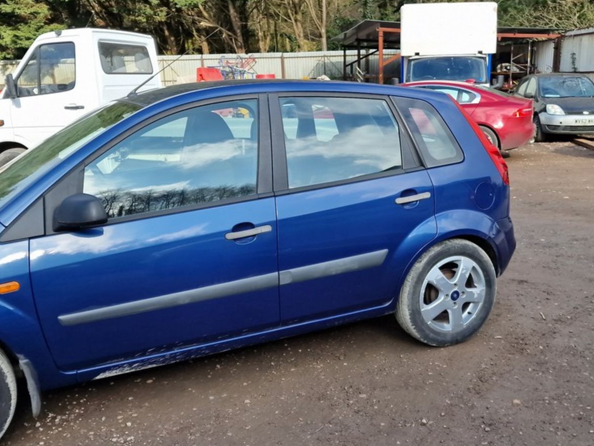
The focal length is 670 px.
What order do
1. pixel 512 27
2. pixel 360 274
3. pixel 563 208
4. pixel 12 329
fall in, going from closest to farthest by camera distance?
pixel 12 329 → pixel 360 274 → pixel 563 208 → pixel 512 27

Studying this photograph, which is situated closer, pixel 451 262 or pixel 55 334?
pixel 55 334

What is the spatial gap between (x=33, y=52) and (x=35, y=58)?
0.09 metres

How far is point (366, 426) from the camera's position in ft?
10.6

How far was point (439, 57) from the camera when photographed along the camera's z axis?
14.8 m

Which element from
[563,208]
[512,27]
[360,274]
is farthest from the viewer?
[512,27]

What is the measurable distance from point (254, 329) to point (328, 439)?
0.74 metres

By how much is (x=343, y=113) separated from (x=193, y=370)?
1724mm

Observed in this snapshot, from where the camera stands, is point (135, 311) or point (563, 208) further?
point (563, 208)

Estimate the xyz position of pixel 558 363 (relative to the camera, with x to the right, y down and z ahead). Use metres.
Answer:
(1.54, 0.82, 3.76)

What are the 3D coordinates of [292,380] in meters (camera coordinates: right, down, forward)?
(-0.02, 0.89, 3.72)

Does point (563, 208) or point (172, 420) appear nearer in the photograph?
point (172, 420)

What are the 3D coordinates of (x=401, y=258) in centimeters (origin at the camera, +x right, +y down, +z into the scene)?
(60, 21, 379)

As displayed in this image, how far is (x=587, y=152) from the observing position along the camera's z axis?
12534 mm

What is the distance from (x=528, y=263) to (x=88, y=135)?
3808 millimetres

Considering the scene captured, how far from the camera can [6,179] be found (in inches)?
145

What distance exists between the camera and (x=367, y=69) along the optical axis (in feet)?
83.2

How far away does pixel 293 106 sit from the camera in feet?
12.2

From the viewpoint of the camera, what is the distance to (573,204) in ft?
25.8

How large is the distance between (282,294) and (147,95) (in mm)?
1355

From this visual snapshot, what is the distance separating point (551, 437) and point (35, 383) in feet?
7.95

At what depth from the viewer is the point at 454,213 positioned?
392 centimetres

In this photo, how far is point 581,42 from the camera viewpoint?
19865mm
